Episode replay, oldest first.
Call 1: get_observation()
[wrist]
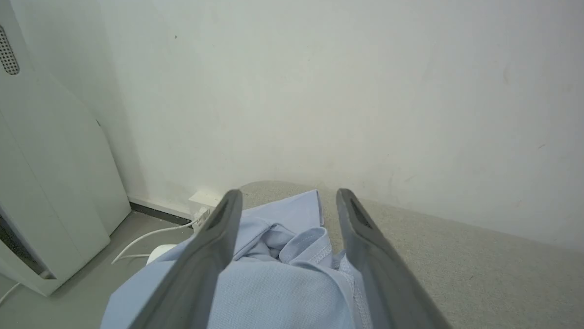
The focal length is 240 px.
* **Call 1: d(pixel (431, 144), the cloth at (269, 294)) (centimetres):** 43
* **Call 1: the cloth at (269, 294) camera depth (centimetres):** 19
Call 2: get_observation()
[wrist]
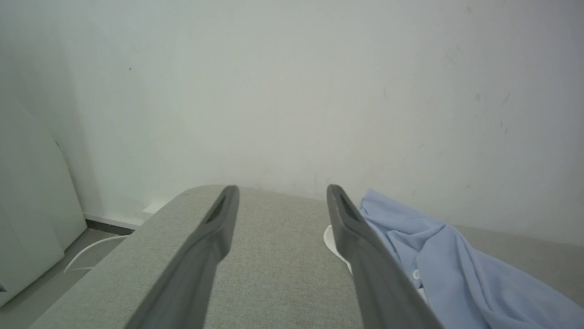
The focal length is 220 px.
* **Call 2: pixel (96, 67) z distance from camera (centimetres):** 57
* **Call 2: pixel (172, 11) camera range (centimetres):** 50
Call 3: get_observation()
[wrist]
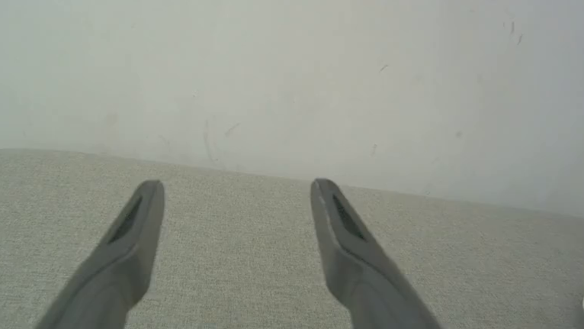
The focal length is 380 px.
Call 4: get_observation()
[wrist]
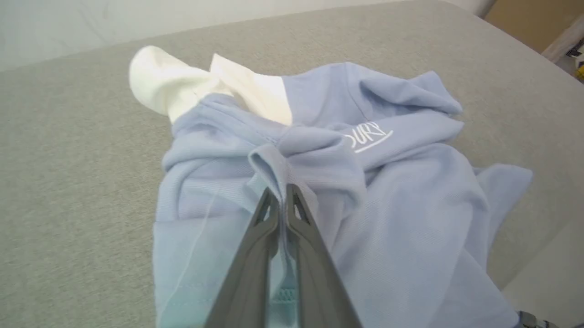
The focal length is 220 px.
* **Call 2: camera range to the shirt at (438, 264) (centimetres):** 25
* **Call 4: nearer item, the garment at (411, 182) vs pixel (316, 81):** garment at (411, 182)
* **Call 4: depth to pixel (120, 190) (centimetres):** 18
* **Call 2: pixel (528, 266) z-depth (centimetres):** 32
